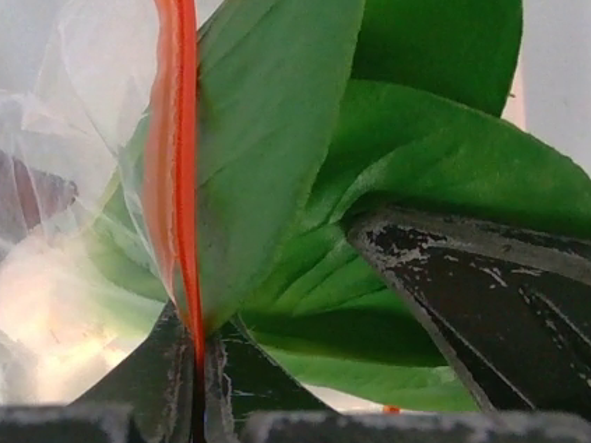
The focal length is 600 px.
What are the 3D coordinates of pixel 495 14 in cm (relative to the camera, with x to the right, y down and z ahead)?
(3.7, -3.9, 12.0)

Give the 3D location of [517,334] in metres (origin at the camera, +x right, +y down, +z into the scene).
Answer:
(0.046, 0.024, 0.132)

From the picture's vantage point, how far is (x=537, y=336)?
13.0cm

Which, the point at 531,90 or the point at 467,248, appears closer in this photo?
the point at 467,248

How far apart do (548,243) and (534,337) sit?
0.076ft

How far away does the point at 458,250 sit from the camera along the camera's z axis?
0.13 meters

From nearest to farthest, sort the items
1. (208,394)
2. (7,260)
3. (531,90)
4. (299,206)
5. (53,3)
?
(208,394), (299,206), (7,260), (53,3), (531,90)

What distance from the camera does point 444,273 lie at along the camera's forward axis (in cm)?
13.2

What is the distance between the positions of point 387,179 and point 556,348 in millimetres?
48

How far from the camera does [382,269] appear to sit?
13.8 cm

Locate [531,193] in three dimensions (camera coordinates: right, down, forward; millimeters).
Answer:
(44, -5, 122)

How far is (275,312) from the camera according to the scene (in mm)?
148

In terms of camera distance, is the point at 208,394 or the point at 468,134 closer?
the point at 208,394

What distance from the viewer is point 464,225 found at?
4.88 inches

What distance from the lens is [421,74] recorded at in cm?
12.7

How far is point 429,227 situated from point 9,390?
28.5 centimetres

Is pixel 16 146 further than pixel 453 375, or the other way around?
pixel 16 146

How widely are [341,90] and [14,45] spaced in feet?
1.00

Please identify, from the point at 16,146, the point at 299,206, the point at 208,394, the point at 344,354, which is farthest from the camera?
the point at 16,146

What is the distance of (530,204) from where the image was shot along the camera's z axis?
12.3 cm

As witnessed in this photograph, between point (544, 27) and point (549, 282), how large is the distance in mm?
598

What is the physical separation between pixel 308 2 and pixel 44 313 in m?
0.25

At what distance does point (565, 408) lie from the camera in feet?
0.44
